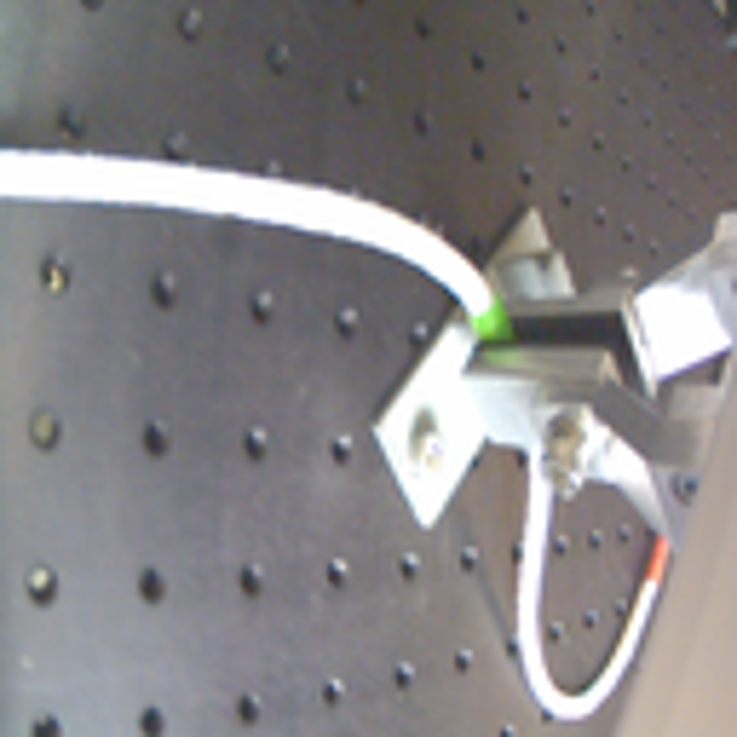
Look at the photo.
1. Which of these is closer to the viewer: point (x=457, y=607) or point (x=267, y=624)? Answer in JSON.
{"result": "point (x=267, y=624)"}
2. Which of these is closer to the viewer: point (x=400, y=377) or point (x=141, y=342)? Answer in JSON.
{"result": "point (x=141, y=342)"}
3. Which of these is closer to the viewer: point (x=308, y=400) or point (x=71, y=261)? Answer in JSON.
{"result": "point (x=71, y=261)"}
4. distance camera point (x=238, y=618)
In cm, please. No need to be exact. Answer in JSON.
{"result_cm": 14}
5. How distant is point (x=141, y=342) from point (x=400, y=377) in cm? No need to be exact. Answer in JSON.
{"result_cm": 7}
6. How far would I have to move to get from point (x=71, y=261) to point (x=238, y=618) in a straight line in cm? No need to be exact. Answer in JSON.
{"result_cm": 7}
